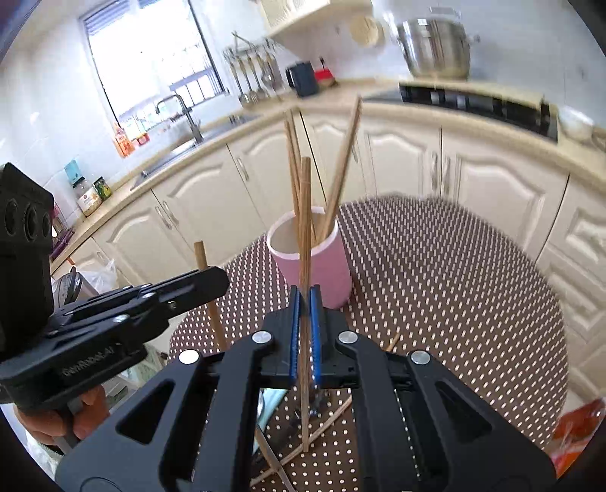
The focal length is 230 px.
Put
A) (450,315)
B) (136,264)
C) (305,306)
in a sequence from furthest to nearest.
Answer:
(136,264)
(450,315)
(305,306)

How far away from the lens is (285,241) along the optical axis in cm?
27.8

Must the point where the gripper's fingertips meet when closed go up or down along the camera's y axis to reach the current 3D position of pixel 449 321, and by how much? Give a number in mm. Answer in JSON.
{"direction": "down", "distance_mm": 69}

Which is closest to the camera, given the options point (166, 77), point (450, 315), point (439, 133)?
point (450, 315)

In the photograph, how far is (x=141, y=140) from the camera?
1.21 meters

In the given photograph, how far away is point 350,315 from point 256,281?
0.17m

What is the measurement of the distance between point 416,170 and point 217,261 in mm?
1112

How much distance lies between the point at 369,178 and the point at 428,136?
407 millimetres

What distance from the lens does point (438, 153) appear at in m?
0.61

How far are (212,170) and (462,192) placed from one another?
1.05m

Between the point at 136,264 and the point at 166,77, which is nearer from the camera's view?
the point at 136,264

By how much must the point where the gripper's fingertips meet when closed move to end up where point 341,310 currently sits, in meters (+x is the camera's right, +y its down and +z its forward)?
(0.046, 0.063, 0.161)

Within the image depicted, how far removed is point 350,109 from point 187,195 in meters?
0.84

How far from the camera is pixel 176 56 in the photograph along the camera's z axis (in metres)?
1.14

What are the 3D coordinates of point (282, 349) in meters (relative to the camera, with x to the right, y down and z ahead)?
(-0.008, 0.041, 0.075)

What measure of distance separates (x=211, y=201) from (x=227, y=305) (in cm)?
88.0

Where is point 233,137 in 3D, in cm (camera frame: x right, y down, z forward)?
(-34.3, -46.8, 103.2)

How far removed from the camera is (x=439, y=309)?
0.797 ft

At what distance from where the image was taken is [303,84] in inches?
47.48

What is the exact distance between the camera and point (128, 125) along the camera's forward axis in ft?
3.83

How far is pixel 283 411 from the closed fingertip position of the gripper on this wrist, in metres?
0.18

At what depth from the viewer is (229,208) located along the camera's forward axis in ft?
3.86

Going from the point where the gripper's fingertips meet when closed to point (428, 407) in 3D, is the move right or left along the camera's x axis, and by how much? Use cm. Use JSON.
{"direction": "right", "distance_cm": 3.2}

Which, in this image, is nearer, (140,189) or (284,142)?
(140,189)

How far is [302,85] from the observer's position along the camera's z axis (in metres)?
1.21

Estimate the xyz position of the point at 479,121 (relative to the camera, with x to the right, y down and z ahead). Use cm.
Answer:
(47.6, -30.5, 44.7)
